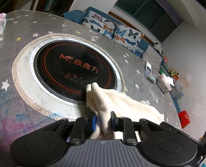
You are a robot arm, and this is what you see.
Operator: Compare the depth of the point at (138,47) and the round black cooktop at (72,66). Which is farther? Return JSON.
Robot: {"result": "point at (138,47)"}
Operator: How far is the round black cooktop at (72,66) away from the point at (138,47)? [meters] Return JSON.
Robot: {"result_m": 2.101}
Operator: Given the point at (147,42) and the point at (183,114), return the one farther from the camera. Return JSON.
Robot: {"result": "point at (147,42)"}
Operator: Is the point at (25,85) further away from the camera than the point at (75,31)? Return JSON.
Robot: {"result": false}
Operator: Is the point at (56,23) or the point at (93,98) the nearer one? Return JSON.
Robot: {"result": "point at (93,98)"}
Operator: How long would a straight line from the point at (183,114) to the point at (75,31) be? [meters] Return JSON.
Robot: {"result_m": 1.955}
